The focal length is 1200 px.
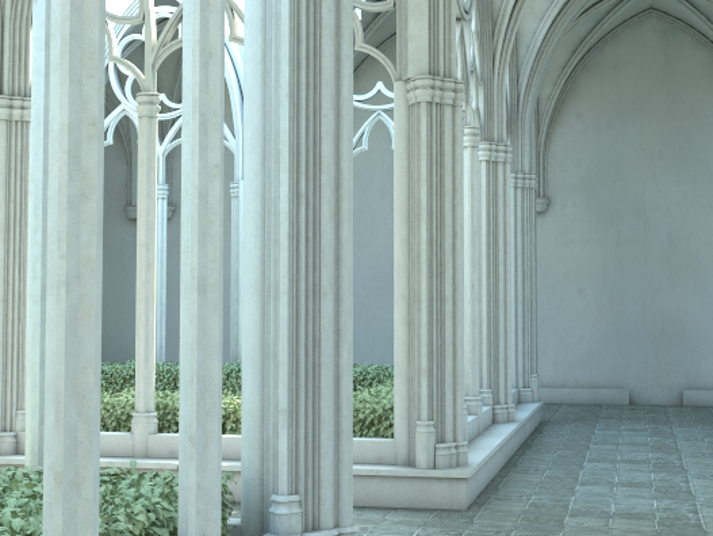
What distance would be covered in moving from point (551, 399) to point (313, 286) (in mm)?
17346

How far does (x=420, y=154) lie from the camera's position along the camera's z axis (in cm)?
1139

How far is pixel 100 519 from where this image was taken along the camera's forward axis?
17.6 feet

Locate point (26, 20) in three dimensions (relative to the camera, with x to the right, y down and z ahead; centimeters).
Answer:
(-349, -262, 1270)

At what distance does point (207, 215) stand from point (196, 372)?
2.34 ft

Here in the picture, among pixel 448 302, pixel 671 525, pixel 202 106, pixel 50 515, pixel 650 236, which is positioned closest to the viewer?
pixel 50 515

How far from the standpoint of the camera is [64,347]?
4.19 m

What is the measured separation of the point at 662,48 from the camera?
2352 cm

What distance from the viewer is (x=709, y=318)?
75.9ft

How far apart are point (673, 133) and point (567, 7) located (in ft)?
17.1

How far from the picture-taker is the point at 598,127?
23747 millimetres

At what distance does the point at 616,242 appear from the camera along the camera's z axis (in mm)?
23600

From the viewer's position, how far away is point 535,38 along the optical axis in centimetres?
1905

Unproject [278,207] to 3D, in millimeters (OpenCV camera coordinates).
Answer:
(-448, -345, 6868)

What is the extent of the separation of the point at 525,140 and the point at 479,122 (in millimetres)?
3810

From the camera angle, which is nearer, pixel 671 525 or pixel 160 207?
pixel 671 525

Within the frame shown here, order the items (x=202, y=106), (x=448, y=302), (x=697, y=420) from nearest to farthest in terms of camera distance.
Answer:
(x=202, y=106) < (x=448, y=302) < (x=697, y=420)

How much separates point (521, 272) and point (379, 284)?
5.81 m

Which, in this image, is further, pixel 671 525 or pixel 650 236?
pixel 650 236

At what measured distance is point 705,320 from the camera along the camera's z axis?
23.2 m

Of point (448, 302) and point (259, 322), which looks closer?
point (259, 322)

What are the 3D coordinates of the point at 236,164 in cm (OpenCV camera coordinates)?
(-211, -182, 2102)

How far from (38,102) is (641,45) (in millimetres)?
18149
